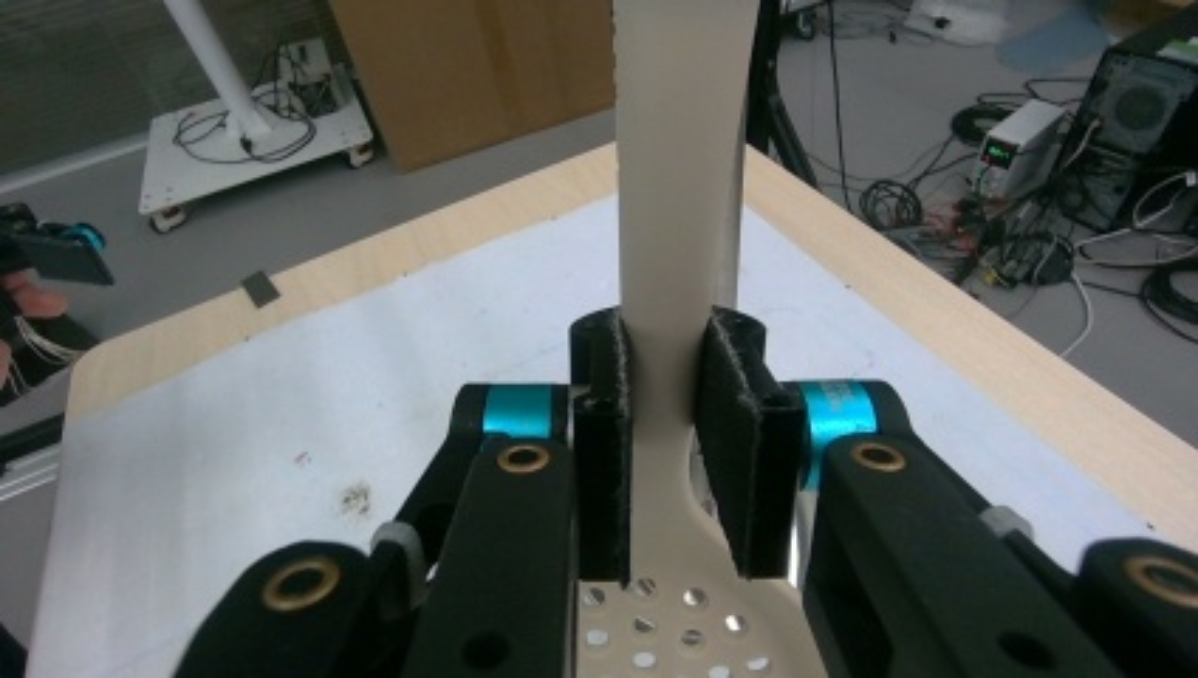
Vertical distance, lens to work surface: 299mm
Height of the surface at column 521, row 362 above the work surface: 0mm
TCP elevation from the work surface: 212mm
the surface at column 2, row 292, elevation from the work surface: 133mm
